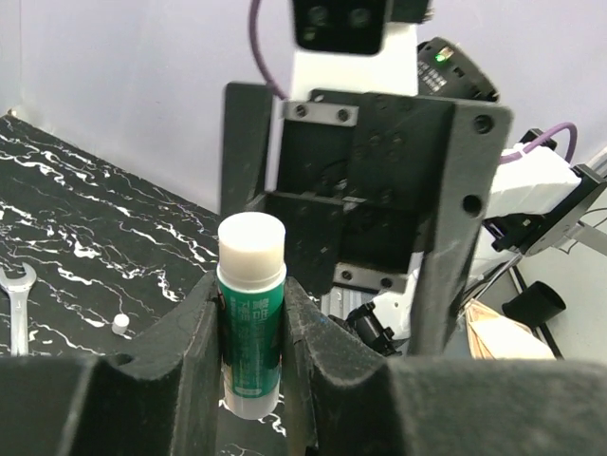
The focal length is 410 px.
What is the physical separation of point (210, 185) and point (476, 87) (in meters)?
0.670

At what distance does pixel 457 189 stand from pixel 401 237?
49 mm

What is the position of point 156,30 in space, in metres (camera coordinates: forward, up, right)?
(0.679, 0.338, -0.251)

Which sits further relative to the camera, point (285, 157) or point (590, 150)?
point (590, 150)

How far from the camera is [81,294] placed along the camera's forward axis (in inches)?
21.87

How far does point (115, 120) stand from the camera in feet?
2.544

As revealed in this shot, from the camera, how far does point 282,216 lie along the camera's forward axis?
0.201 metres

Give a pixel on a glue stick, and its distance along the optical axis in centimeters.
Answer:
(250, 336), 11.2 centimeters

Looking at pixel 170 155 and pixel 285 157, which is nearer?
pixel 285 157

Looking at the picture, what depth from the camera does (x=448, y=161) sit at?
0.557 ft

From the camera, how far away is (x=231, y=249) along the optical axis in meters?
0.101

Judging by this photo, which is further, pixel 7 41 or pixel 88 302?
pixel 7 41

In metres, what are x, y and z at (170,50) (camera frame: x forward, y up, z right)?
(0.696, 0.310, -0.233)

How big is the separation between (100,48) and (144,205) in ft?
0.957

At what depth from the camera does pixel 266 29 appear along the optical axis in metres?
0.672

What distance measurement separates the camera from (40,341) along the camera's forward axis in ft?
1.579

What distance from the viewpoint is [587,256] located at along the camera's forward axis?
2.865 metres

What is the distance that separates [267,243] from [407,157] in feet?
0.359
